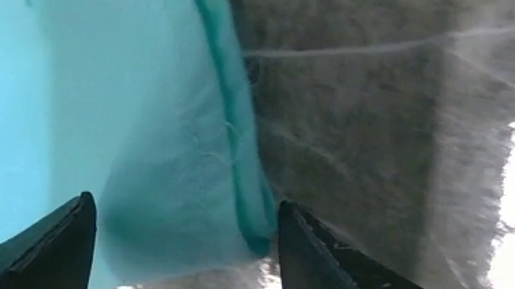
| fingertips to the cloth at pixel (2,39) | 0.08 m |
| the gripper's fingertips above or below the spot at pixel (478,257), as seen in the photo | above |
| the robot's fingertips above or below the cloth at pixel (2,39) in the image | below |
